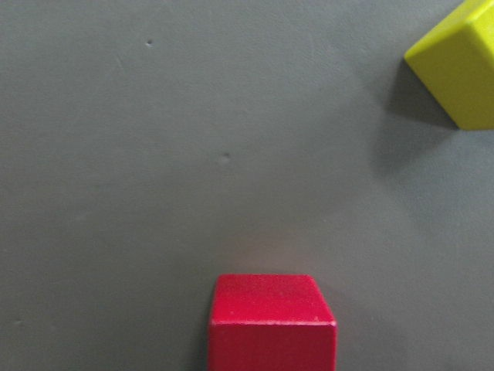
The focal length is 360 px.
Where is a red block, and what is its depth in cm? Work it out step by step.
Pixel: (273, 322)
Edges: (210, 322), (336, 322)
Size in pixels = 336 - 210 = 126 px
Real size ≈ 4.8 cm
Depth = focal length * real size / size in pixels = 360 * 4.8 / 126 = 13.7 cm
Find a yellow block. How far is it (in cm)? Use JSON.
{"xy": [451, 59], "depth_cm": 14.4}
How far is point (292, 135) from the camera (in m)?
0.177
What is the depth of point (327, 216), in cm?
18.1
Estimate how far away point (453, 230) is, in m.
0.184
